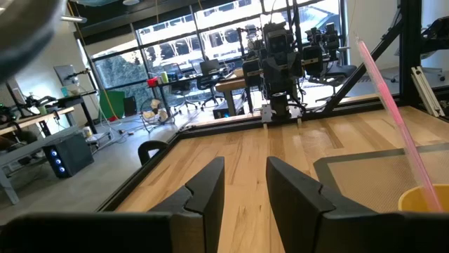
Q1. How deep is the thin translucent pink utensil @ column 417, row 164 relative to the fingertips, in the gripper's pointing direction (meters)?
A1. Roughly 0.068 m.

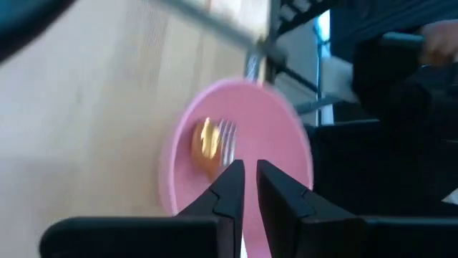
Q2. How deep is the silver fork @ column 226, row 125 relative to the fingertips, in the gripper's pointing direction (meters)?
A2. Roughly 0.129 m.

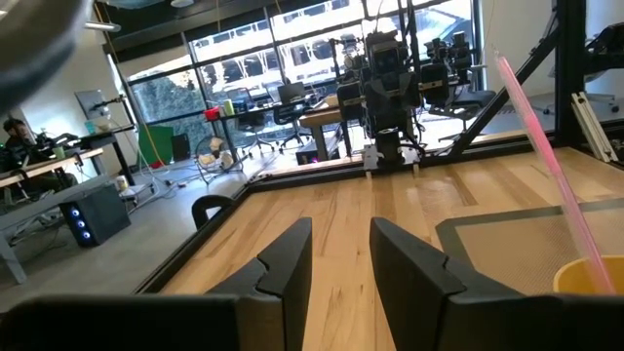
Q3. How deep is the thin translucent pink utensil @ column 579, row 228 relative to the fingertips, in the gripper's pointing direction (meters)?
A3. Roughly 0.068 m.

